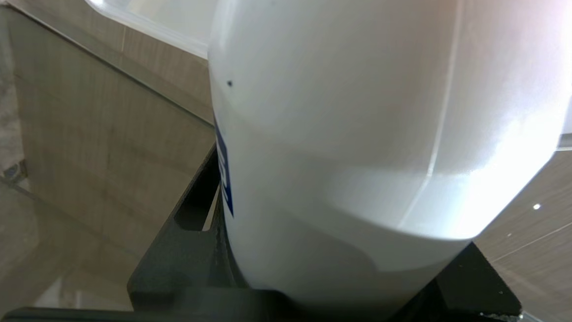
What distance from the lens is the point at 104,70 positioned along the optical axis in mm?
617

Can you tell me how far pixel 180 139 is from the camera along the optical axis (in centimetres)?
69.6

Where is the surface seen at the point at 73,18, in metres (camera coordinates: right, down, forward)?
(-0.419, -0.281, 0.607)

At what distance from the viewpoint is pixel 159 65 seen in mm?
630

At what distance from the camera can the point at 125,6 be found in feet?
0.77

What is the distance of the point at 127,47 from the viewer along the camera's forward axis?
2.032ft

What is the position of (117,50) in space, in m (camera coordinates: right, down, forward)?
(-0.343, -0.225, 0.630)

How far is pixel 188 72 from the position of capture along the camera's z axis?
0.62m

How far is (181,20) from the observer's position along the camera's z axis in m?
0.24

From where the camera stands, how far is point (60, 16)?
0.61 m

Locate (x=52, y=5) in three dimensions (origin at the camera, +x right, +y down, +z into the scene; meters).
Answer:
(-0.456, -0.305, 0.599)

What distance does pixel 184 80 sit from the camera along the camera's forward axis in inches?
25.15
